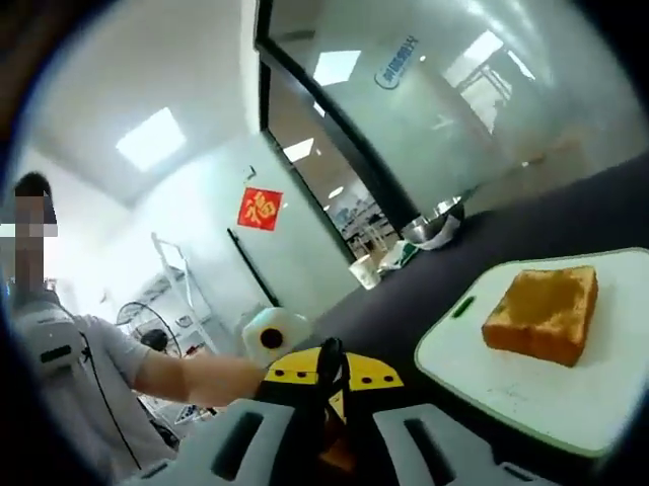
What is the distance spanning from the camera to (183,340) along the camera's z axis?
1308mm

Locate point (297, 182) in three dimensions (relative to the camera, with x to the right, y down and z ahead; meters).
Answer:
(-0.338, -0.593, 1.815)

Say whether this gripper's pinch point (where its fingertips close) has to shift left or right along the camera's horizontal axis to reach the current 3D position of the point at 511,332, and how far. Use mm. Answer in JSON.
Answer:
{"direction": "right", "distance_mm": 131}

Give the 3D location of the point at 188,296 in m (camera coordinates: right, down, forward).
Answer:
(-1.235, 0.390, 1.456)

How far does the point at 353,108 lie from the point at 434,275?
757 millimetres

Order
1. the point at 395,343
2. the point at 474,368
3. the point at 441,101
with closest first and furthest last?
1. the point at 474,368
2. the point at 395,343
3. the point at 441,101

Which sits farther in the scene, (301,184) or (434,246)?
(301,184)

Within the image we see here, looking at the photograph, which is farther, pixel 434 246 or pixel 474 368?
pixel 434 246

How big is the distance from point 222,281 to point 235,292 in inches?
5.78

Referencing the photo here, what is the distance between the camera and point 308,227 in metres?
1.798

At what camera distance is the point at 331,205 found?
169.2 cm

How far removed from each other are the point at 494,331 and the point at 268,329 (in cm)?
21.3

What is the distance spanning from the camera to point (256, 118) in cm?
161.2

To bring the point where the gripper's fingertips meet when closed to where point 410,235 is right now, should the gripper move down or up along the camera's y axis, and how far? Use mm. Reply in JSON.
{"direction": "up", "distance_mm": 94}

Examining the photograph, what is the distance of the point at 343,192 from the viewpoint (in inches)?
59.03

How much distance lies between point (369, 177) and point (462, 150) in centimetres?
45.7

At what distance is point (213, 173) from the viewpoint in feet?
5.489

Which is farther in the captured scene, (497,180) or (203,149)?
(203,149)

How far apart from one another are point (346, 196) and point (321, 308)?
0.927m

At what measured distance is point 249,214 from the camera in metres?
1.706

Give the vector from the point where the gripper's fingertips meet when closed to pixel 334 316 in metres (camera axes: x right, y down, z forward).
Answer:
(-0.016, 0.130, 0.448)

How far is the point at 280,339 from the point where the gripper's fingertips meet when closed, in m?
0.101

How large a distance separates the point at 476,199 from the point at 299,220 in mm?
1430

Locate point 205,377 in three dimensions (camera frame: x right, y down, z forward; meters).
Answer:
(-0.209, 0.205, 0.251)

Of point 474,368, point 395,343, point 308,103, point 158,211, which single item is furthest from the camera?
point 158,211

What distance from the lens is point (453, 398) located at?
0.133 metres

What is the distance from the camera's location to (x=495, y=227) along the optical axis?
390 mm
